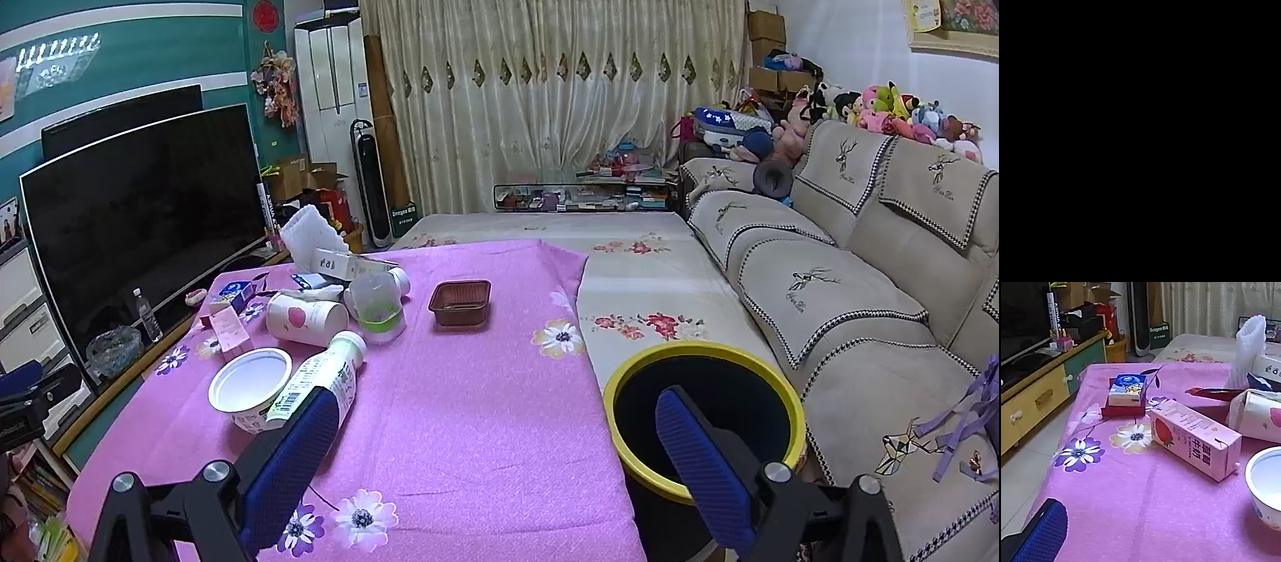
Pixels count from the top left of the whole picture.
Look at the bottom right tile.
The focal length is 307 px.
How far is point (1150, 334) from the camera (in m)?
2.661
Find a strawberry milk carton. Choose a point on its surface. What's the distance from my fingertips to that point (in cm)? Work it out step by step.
Where the fingertips would meet: at (1186, 499), depth ≈ 13.1 cm
Strawberry milk carton: at (1195, 442), depth ≈ 34.5 cm
Forward = object depth - fingertip depth = 34.5 - 13.1 = 21.4 cm
Right of the fingertips ≈ 0.9 cm
Down from the fingertips ≈ -0.9 cm
Total distance = sqrt(forward^2 + right^2 + down^2) = sqrt(21.4^2 + 0.9^2 + (-0.9)^2) = 21.4 cm
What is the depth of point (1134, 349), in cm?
256.5
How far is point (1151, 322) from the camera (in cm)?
271.0
